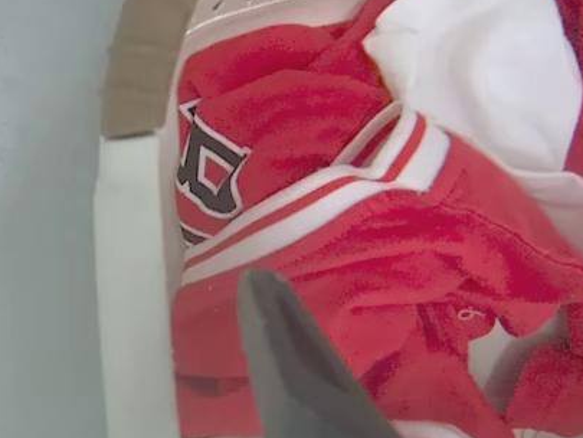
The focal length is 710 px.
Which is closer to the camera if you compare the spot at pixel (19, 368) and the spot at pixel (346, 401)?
It looks like the spot at pixel (346, 401) is nearer.

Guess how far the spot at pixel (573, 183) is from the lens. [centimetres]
About 26.1 cm from the camera.

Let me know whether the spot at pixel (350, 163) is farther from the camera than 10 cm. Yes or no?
Yes.

